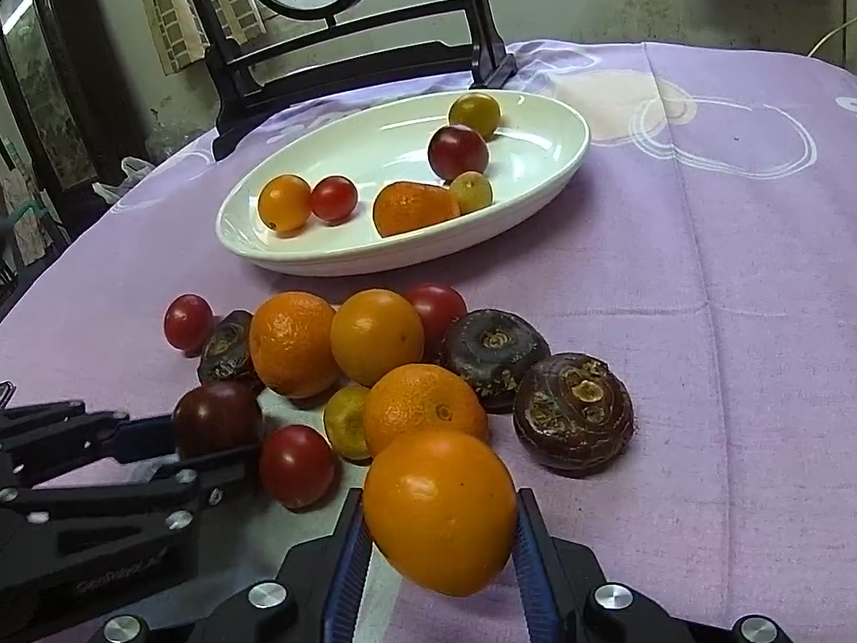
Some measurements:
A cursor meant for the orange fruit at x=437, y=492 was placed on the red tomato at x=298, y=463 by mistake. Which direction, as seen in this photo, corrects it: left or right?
right
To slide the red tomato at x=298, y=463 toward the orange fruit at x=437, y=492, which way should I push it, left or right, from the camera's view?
right
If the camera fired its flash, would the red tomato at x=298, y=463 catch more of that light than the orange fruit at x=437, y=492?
no
